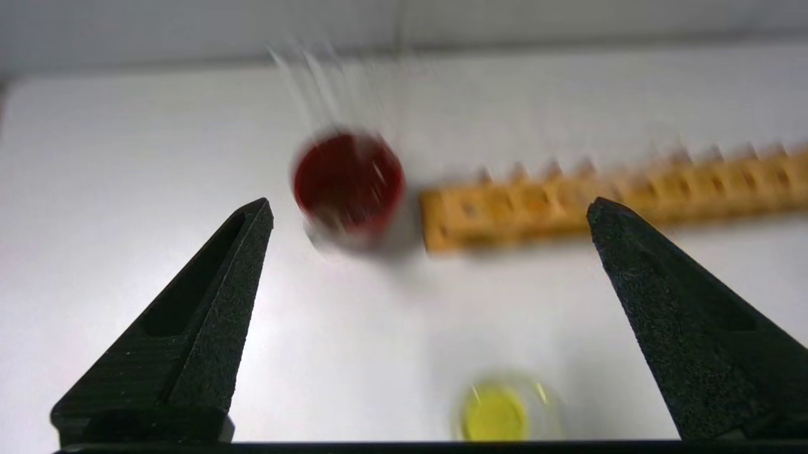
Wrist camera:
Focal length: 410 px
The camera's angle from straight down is 16 degrees.
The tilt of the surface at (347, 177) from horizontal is 59 degrees.
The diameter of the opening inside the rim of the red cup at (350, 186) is 0.07 m.
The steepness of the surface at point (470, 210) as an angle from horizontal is 3 degrees.
